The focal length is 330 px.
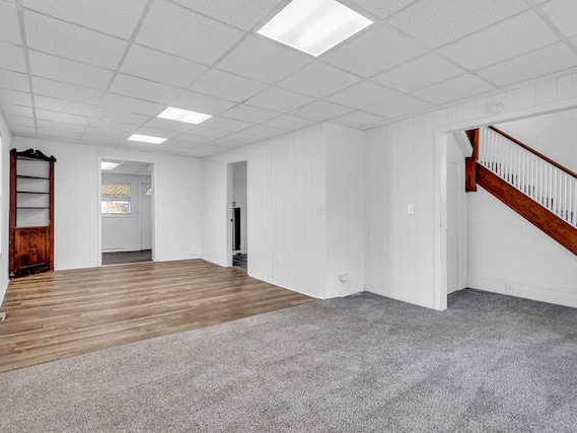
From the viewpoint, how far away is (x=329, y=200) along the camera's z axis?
461 centimetres

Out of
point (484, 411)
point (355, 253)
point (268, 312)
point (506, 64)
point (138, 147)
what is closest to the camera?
point (484, 411)

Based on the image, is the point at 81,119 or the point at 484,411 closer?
the point at 484,411

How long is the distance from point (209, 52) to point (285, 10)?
30.5 inches

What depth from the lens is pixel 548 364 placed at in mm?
2638

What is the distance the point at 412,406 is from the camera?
2.06m

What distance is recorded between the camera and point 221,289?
5067 millimetres

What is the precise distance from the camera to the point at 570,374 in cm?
247

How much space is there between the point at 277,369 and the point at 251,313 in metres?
1.42

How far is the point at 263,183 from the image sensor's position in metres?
5.83

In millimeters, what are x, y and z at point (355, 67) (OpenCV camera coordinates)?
(574, -1280, 2875)

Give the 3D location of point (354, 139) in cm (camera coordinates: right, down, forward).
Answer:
(96, -113, 490)

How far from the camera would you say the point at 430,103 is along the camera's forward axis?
3807 mm

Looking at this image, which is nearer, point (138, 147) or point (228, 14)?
point (228, 14)

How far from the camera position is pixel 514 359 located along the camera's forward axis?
272 cm

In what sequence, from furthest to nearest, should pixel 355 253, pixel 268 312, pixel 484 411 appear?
pixel 355 253, pixel 268 312, pixel 484 411

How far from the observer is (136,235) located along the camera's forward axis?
1000 centimetres

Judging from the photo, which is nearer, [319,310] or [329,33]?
[329,33]

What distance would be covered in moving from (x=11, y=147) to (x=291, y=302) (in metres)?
5.45

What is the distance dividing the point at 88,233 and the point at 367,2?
6545 mm

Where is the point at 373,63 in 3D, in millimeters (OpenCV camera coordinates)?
(710, -1277, 2795)

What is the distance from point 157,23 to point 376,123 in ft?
10.4

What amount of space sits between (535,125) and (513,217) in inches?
66.3
